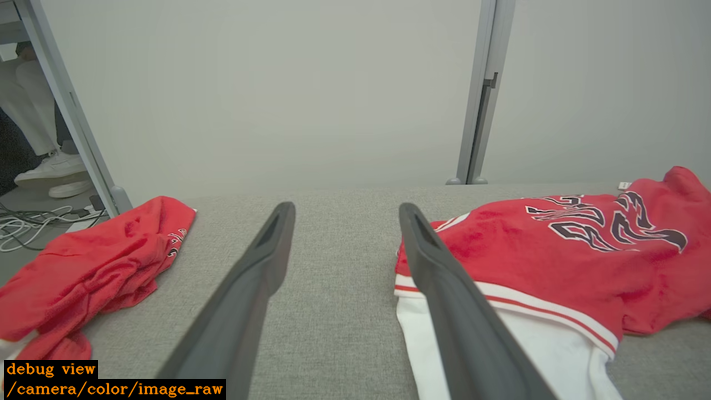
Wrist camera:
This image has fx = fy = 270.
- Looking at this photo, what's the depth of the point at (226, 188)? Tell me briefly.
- Looks like 76.7 centimeters.
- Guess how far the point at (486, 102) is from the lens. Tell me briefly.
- I'd estimate 64.5 centimeters.
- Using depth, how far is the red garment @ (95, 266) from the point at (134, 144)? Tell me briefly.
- Around 63.5 centimeters.
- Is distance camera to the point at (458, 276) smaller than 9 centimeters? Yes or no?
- yes
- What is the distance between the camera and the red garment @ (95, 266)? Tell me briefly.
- The depth is 22.8 centimeters.
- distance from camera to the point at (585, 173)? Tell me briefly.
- Roughly 71.8 centimeters.
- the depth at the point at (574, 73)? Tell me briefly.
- 60.1 centimeters, roughly.
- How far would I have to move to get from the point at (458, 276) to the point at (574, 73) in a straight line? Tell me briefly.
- They're about 76.8 centimeters apart.
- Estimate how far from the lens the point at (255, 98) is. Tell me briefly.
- About 64.8 centimeters from the camera.
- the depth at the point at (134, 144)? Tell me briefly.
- The camera is 71.0 centimeters from the point at (134, 144).
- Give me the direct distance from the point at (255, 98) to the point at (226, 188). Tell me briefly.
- Best guess: 27.3 centimeters.
